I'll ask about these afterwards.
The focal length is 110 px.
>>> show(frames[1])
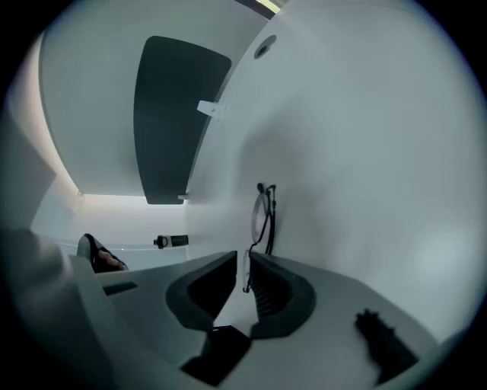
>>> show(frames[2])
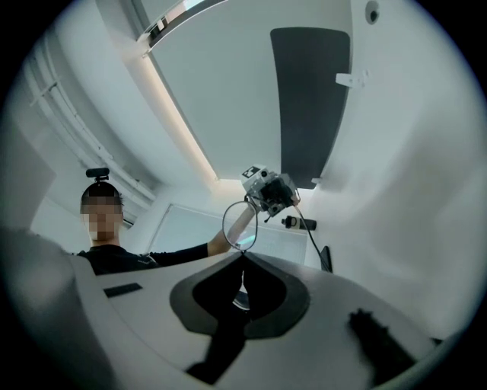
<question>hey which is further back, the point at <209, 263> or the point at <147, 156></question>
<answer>the point at <147, 156></answer>
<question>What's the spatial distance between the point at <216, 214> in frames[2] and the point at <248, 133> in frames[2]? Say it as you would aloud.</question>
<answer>eighty-three centimetres</answer>
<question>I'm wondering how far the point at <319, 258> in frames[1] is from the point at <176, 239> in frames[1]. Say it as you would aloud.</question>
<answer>seventy-six centimetres</answer>
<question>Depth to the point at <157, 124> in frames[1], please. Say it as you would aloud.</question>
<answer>twenty-eight centimetres</answer>
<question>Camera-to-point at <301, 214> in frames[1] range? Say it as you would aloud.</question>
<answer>ten centimetres</answer>
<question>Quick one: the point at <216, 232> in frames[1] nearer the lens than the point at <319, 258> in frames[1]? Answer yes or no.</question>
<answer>no</answer>
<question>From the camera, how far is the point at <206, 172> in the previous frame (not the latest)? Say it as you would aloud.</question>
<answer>thirty-four centimetres</answer>
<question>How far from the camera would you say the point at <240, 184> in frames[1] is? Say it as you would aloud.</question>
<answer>nineteen centimetres</answer>
